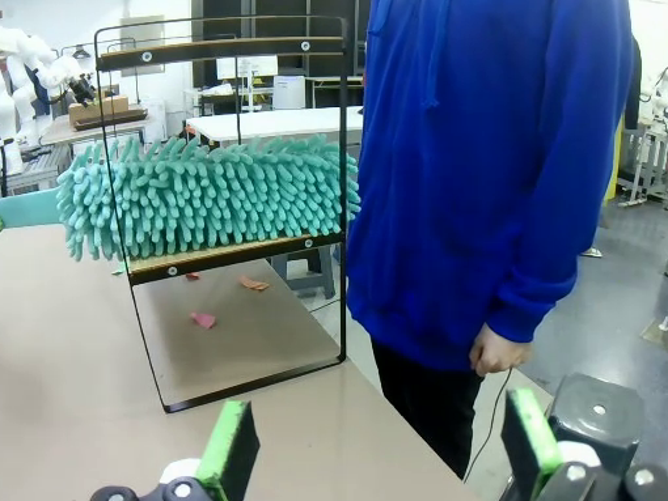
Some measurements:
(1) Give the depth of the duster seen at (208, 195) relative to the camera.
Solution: 41 centimetres.
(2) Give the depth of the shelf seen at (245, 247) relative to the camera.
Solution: 42 centimetres.
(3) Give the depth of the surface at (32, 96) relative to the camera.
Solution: 239 centimetres.
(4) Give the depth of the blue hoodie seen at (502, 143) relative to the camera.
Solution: 52 centimetres.
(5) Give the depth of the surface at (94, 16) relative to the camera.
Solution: 524 centimetres.
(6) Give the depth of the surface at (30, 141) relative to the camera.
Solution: 241 centimetres.
